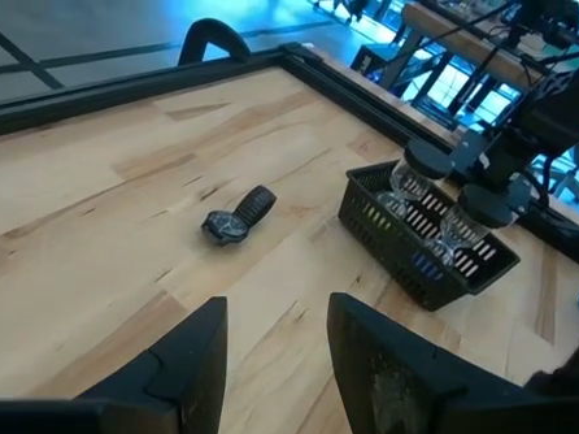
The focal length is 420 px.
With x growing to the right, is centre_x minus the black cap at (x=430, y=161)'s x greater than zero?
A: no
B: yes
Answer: A
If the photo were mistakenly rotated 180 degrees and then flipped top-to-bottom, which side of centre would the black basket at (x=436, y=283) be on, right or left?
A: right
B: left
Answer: B
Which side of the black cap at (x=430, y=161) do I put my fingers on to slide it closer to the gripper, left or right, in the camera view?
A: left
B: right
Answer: B
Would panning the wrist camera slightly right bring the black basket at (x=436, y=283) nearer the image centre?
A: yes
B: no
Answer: A
